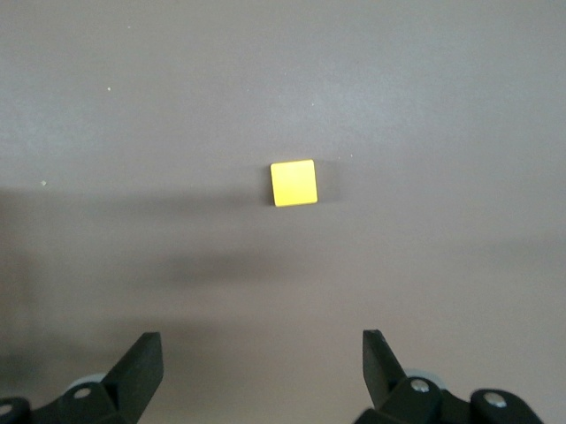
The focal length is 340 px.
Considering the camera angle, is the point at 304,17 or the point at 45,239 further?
the point at 45,239

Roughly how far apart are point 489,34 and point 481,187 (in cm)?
18.4

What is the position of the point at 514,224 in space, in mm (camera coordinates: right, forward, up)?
(302, 447, -15)

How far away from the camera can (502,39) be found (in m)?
0.408

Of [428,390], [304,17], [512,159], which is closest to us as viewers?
[428,390]

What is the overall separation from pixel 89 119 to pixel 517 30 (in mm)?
534

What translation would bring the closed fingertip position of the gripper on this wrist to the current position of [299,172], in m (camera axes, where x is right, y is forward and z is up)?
(0.027, 0.227, 0.106)

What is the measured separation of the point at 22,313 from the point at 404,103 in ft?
1.914

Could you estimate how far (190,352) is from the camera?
480 mm

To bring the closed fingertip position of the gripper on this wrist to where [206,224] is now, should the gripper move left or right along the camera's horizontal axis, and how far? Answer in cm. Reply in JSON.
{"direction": "left", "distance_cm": 9.2}

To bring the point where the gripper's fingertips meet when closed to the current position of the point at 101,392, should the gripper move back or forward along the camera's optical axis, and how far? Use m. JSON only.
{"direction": "back", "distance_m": 0.059}

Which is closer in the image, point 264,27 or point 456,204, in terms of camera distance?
point 264,27

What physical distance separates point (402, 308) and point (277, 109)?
31.4 centimetres

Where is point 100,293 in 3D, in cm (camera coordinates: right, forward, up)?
(-25.3, 46.6, -11.0)

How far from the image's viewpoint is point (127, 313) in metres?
0.470

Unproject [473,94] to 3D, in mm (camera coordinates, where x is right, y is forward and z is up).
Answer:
(233, 419, 146)

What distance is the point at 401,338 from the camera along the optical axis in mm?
475

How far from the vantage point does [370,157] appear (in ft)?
1.420

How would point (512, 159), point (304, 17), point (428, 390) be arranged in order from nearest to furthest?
point (428, 390)
point (304, 17)
point (512, 159)

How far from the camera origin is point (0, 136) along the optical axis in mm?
430

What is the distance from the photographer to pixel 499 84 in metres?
0.417

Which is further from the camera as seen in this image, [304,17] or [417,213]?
[417,213]

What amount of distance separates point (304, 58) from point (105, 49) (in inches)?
9.52

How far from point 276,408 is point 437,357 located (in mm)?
242

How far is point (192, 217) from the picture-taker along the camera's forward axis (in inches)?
17.62

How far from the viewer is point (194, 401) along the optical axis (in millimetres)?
493

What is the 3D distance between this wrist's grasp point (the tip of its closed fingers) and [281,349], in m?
0.341
